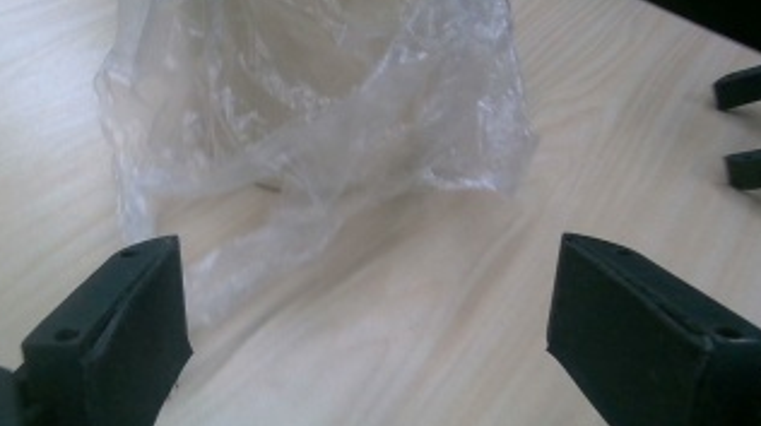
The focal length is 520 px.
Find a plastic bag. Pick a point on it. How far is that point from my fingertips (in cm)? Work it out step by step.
Where the fingertips would meet: at (362, 268), depth ~ 11.4 cm
Plastic bag: at (309, 78), depth ~ 18.9 cm
Ahead = object depth - fingertip depth = 18.9 - 11.4 = 7.5 cm
Right of the fingertips ~ -1.3 cm
Down from the fingertips ~ -6.4 cm
Distance = sqrt(ahead**2 + right**2 + down**2) = sqrt(7.5**2 + (-1.3)**2 + (-6.4)**2) = 9.9 cm
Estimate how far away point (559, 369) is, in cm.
22.5
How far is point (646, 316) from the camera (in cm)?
7.5
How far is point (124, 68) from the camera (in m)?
0.219
